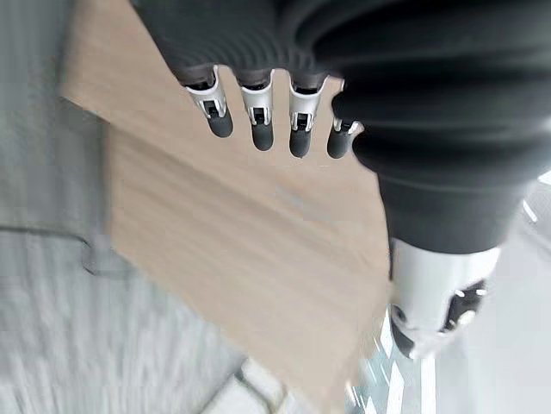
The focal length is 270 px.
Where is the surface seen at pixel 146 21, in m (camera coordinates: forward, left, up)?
(0.080, 0.040, 0.059)

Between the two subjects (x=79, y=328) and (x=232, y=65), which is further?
(x=79, y=328)

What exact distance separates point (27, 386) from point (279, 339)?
94.0 cm

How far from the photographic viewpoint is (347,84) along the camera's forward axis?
65mm

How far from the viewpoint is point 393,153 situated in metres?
0.06

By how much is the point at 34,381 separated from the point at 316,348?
1023 millimetres

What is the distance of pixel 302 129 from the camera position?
16.4 centimetres

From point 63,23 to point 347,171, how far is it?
693 mm

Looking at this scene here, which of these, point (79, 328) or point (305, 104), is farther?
point (79, 328)

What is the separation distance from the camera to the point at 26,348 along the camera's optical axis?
85.0 cm

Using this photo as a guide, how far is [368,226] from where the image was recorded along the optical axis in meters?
0.45

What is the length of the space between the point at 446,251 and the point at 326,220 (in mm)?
426

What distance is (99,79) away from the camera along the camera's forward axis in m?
0.62

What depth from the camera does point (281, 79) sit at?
0.45 metres

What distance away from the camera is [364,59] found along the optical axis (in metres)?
0.05

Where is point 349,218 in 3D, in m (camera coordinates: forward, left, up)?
(0.458, -0.116, 0.006)

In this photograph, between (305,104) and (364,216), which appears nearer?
(305,104)

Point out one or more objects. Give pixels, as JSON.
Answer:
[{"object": "wooden door panel", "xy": [242, 249]}]
